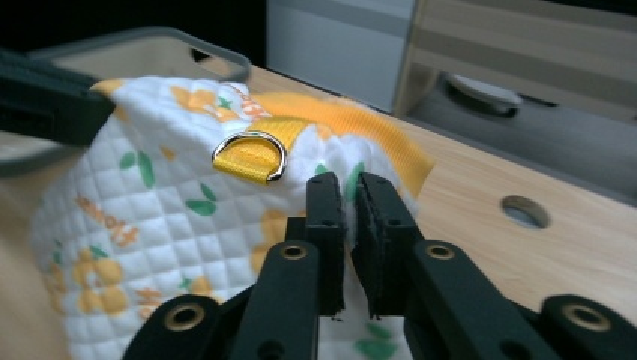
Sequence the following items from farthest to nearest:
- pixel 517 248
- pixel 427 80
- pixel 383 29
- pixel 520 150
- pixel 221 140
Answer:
1. pixel 427 80
2. pixel 520 150
3. pixel 383 29
4. pixel 517 248
5. pixel 221 140

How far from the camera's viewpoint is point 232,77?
1.135 ft

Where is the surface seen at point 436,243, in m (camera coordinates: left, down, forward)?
(-0.026, 0.014, 0.070)

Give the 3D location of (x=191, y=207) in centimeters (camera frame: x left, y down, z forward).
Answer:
(4.3, 1.0, 11.0)

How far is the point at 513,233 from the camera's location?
319 mm

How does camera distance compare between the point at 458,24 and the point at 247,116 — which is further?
the point at 458,24

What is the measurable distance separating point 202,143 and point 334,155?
1.63 inches

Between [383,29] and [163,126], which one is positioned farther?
[383,29]

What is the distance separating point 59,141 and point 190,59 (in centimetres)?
37.7

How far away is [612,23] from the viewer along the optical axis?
976mm

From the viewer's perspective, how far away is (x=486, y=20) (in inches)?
44.77

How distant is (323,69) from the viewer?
1.500 meters

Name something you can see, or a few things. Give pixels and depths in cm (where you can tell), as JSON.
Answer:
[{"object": "cloth", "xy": [150, 218], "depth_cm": 11.3}, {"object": "metal D-ring", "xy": [251, 153]}]

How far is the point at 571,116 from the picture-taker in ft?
5.562

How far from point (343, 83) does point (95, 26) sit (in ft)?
3.114

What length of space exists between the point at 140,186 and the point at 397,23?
135.6 cm

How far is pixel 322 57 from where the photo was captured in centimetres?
147.1

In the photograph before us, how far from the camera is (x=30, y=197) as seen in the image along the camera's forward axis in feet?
0.818
